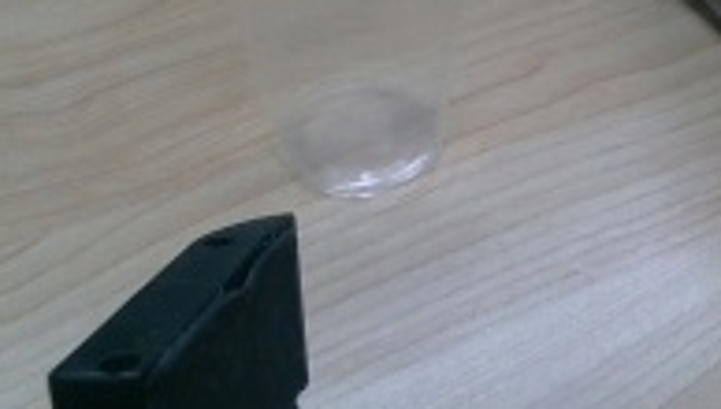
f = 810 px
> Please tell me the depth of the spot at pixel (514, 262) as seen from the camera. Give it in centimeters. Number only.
21.4
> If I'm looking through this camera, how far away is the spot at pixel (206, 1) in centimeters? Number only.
29.4
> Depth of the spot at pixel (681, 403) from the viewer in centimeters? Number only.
18.3
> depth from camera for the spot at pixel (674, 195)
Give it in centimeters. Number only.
22.5
